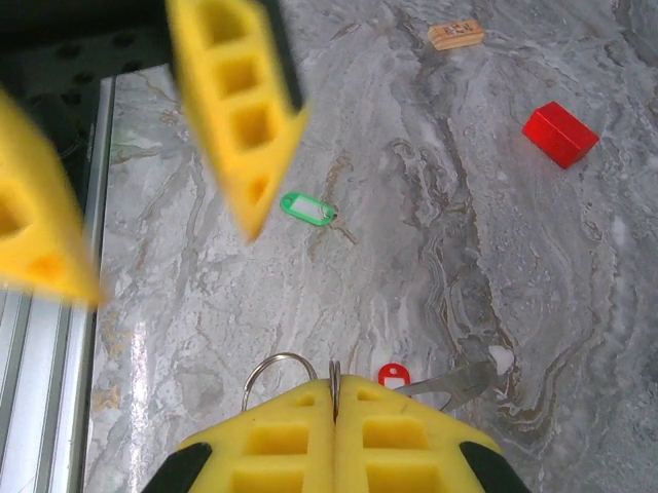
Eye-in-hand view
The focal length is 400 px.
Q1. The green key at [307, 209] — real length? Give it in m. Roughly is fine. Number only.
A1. 0.05

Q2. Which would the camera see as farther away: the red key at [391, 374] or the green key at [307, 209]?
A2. green key

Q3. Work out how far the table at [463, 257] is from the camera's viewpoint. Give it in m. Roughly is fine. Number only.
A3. 0.34

